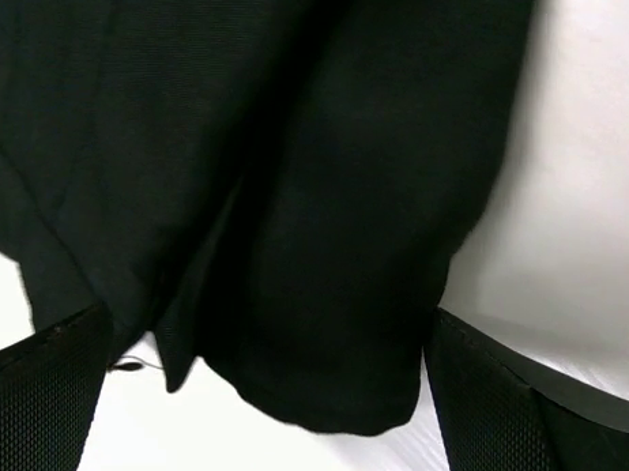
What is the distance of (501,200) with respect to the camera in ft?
0.427

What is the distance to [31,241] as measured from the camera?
193 mm

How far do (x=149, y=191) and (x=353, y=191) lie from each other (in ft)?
0.191

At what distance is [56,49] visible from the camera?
16.0 centimetres

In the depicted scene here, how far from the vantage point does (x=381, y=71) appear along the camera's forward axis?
4.64 inches

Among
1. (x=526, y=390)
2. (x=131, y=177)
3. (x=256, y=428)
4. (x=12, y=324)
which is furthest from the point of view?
(x=12, y=324)

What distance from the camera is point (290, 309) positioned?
142 millimetres

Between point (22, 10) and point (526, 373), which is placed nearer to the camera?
point (526, 373)

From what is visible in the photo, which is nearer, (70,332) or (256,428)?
(70,332)

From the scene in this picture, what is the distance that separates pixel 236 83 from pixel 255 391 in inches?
3.52

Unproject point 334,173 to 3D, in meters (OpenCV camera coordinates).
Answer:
(0.005, -0.015, 0.129)

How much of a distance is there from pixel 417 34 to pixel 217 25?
0.046 m

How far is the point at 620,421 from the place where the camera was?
7.3 cm

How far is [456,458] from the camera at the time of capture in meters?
0.119

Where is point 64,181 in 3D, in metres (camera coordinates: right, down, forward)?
(-0.083, -0.018, 0.174)

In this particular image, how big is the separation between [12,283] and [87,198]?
10.7 cm

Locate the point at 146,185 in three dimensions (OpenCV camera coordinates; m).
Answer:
(-0.047, -0.014, 0.147)

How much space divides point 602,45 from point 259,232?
8.7 cm

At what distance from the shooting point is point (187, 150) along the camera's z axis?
135 millimetres

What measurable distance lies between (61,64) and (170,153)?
55mm

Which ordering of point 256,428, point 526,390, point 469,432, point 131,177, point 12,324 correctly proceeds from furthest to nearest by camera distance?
point 12,324, point 256,428, point 131,177, point 469,432, point 526,390

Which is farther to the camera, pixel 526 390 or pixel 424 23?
pixel 424 23

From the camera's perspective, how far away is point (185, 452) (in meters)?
0.224
